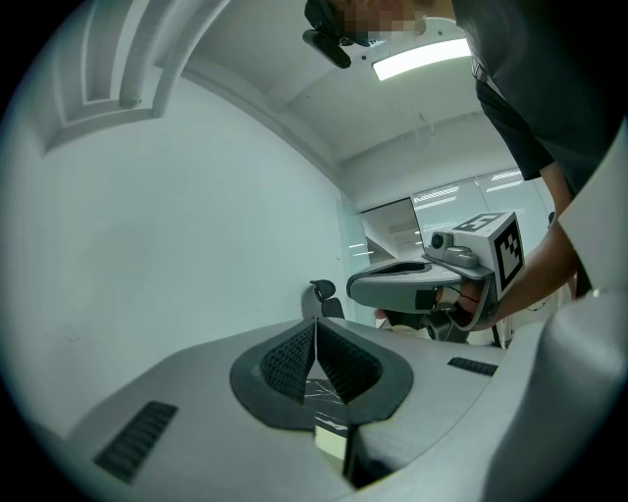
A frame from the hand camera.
Q1. From the camera, how far is the point at 201,134?
A1. 687 mm

Q2. How far is the point at 256,284 from where the picture was taken?
A2. 850 mm

Q3. Find the distance between the point at 347,204 and the point at 284,190.
A3. 1311 mm

Q4. I need to know if the point at 306,297 is closer than 2000 mm to the camera. Write 1 for yes and 0 for no.
A4. 1

Q5. how far is the point at 306,297 from the point at 201,134 in real life
A5. 1405 mm

Q6. Estimate the extra distance from the camera to the point at 347,204 compared with the point at 284,190.
A6. 1020 mm

Q7. Along the viewing direction, how far away is the point at 190,225?
A7. 620 mm

Q8. Taking depth into account, what's the distance between the point at 402,164 and the point at 256,284?
A8. 2673 mm

